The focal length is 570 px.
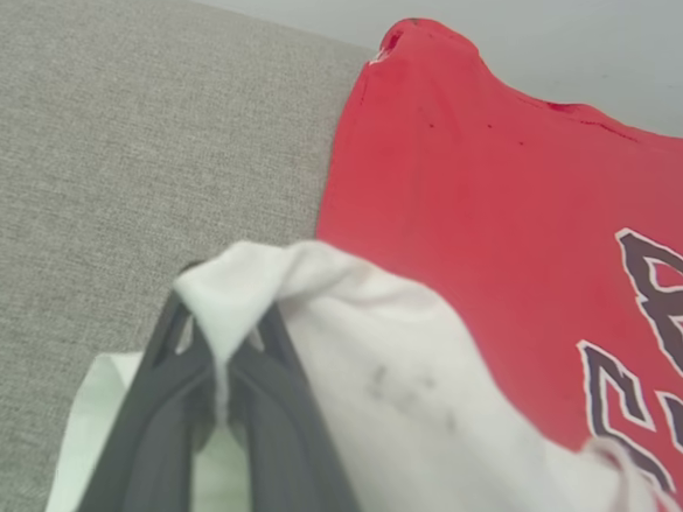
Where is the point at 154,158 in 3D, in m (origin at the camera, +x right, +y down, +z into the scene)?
(-0.074, -0.039, 0.216)

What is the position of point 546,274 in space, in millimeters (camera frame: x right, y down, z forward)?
(80, 7, 243)

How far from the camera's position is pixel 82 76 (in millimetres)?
239

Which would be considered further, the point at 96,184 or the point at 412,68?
the point at 412,68

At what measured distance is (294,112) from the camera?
0.275m

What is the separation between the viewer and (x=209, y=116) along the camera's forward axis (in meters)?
0.250

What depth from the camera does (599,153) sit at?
1.136 ft

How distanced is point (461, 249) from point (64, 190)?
151 millimetres

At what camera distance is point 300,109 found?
0.921ft

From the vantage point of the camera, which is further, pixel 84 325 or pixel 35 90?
pixel 35 90

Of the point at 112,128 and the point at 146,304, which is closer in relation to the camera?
the point at 146,304

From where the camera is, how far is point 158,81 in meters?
0.257

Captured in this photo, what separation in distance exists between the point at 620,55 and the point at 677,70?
62mm

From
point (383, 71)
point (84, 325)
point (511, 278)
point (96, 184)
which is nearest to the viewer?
point (84, 325)

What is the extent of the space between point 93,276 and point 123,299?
13mm

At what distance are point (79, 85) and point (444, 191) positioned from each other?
0.543 feet

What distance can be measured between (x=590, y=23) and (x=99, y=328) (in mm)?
571

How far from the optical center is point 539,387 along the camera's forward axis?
19.8 centimetres

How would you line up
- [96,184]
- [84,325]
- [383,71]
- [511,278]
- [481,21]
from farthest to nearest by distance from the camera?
[481,21] → [383,71] → [511,278] → [96,184] → [84,325]

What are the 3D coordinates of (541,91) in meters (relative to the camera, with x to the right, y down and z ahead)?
(0.201, -0.170, 0.622)

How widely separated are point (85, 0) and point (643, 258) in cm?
31.5

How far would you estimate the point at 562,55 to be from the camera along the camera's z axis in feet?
1.962

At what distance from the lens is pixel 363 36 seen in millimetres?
574
